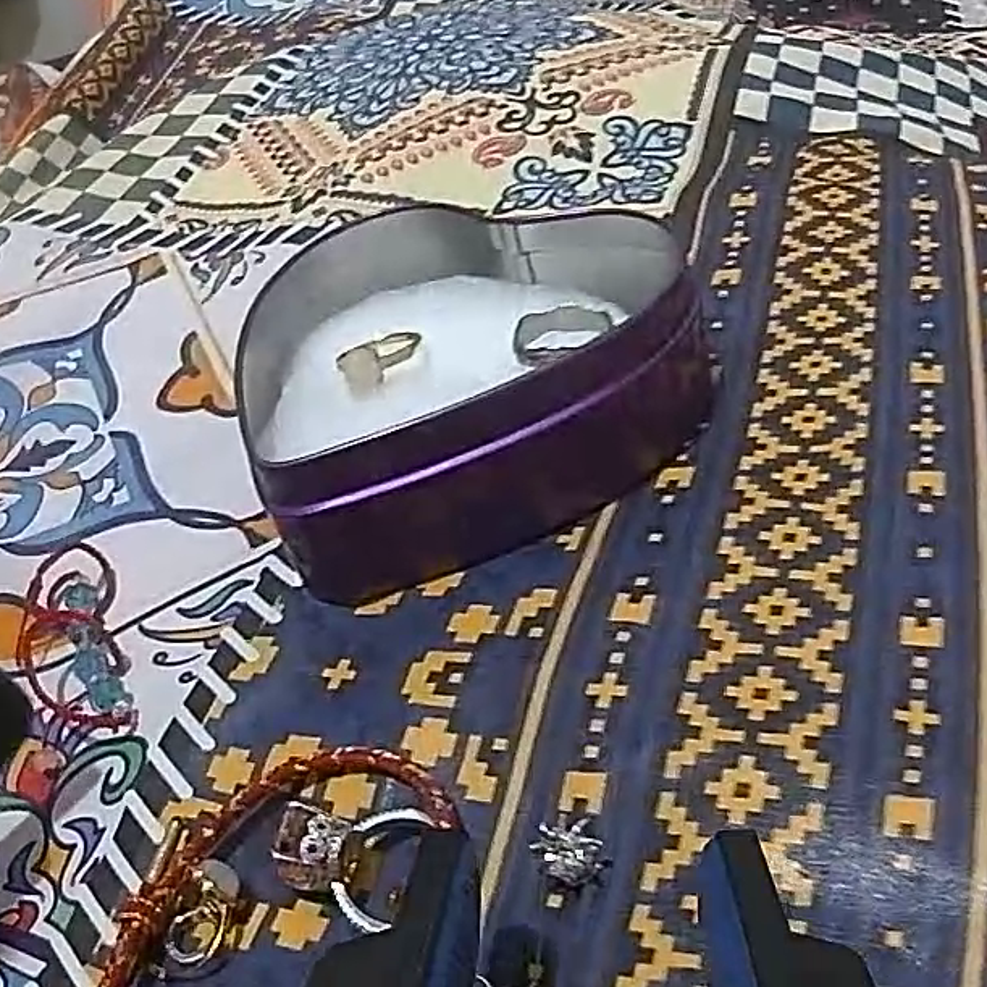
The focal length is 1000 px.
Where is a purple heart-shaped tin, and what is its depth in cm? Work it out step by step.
Position in the image: (495, 488)
Edge pixels: (246, 450), (698, 300)
Span in pixels = sqrt((698 - 246)^2 + (450 - 300)^2) = 476 px
True span: about 9.2 cm
Depth = focal length * true span / span in pixels = 1000 * 9.2 / 476 = 19.3 cm
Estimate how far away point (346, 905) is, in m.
0.150
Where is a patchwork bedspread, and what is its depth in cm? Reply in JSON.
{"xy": [931, 520], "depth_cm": 17.5}
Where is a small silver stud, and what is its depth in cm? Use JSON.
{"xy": [571, 852], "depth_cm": 14.8}
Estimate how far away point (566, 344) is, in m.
0.198
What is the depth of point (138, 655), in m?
0.192
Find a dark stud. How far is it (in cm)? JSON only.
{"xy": [514, 965], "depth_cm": 13.9}
